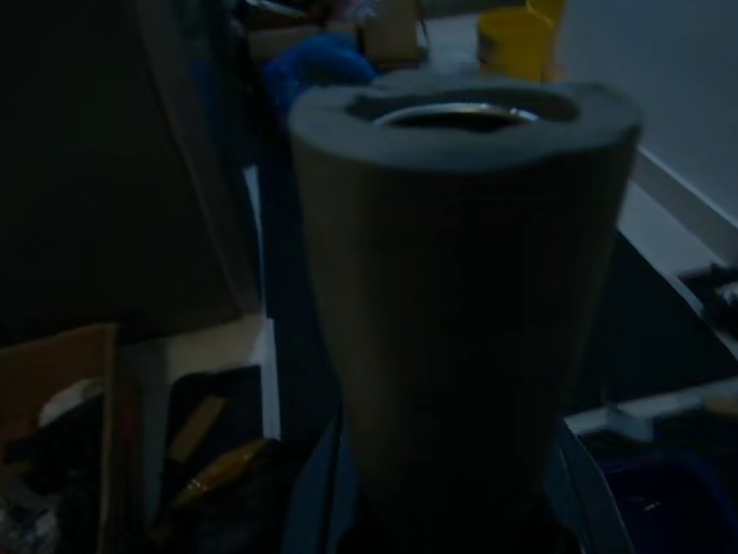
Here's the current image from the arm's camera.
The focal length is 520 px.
**Please tell me the depth of pixel <189, 81> as seen from the camera. I need it in centimetres. Answer in JSON.**
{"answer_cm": 84.4}

**Pixel <207, 239> is how far from the camera? I need it in centimetres. Answer in JSON.**
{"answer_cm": 102.9}

**Report the depth value at pixel <384, 296>. I need it in centimetres. Answer in JSON.**
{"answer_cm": 6.9}

**please estimate depth for pixel <174, 432>
I need it in centimetres. Answer in JSON.**
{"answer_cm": 99.6}

**Compute the depth of pixel <422, 210> in camera coordinates. I need it in centimetres. Answer in JSON.**
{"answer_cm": 6.1}

